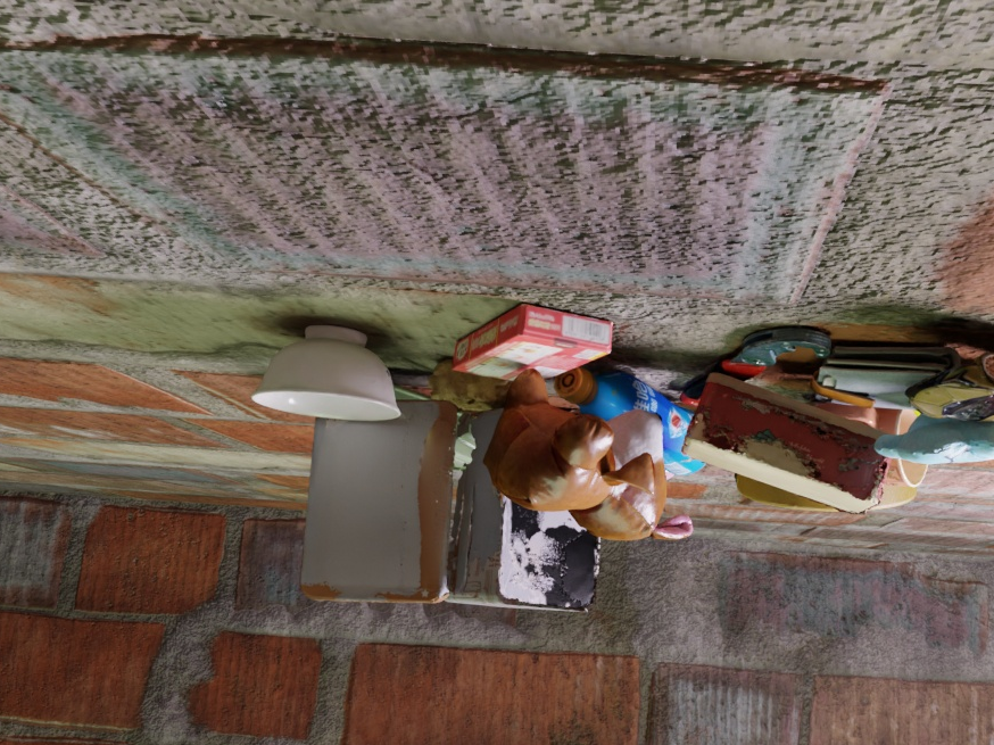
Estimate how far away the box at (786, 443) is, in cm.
87.5
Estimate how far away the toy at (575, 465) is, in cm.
85.9
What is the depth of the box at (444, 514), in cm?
92.7
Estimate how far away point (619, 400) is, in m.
0.927
